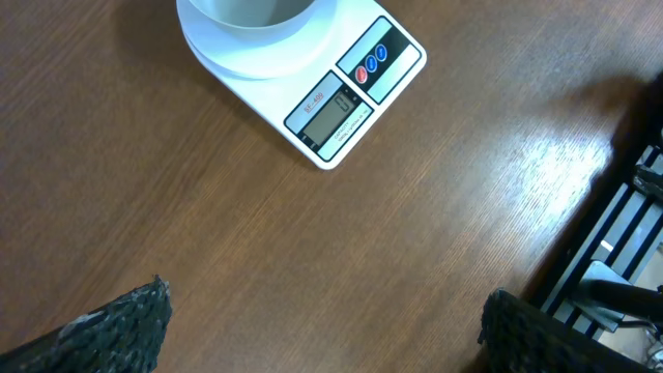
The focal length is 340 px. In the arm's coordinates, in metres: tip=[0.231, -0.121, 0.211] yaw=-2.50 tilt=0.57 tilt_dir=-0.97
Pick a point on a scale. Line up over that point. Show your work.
Scale: at (321, 78)
Spot straight below the gripper: (325, 249)
Gap right in the image ≈ -0.004 m
Gap up in the image ≈ 0.155 m
Image right, in the arm's axes = (cos(yaw), sin(yaw)) = (cos(-2.50), sin(-2.50)) = (-0.801, -0.598)
Image up, in the arm's axes = (-sin(yaw), cos(yaw)) = (0.598, -0.801)
Move = gap right × image right + gap up × image up = -0.004 × (-0.801, -0.598) + 0.155 × (0.598, -0.801) = (0.096, -0.122) m
New position = tip + move = (0.231, -0.121) + (0.096, -0.122) = (0.327, -0.243) m
Distance to move = √(0.096² + (-0.122)²) = 0.155 m
Already lined up (within 0.02 m)? 0.155 ≥ 0.02, so no
